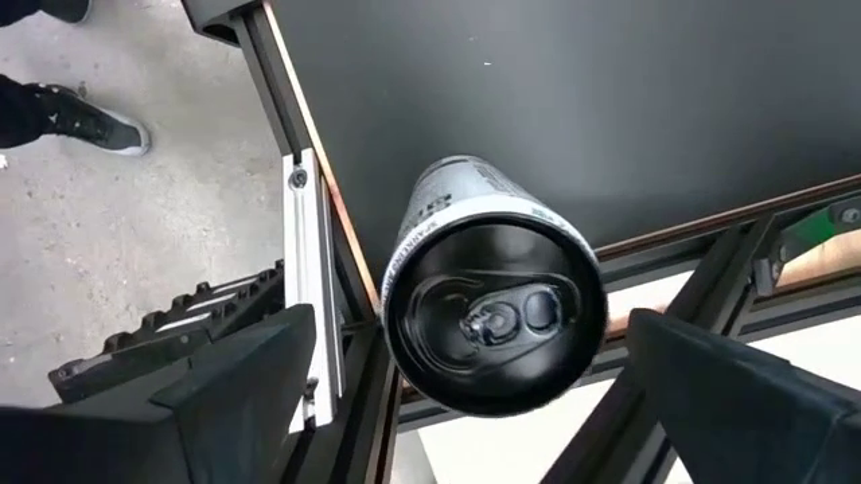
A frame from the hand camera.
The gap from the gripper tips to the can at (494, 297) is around 0.008 metres.
